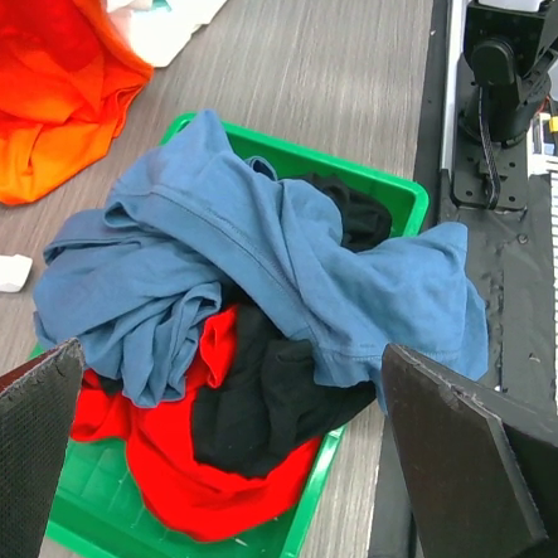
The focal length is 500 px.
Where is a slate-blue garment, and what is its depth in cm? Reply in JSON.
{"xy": [192, 221], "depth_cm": 30.4}
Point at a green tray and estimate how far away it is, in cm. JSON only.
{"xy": [100, 519], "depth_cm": 39.4}
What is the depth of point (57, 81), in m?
0.495
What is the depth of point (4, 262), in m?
0.466
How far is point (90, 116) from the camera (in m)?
0.532
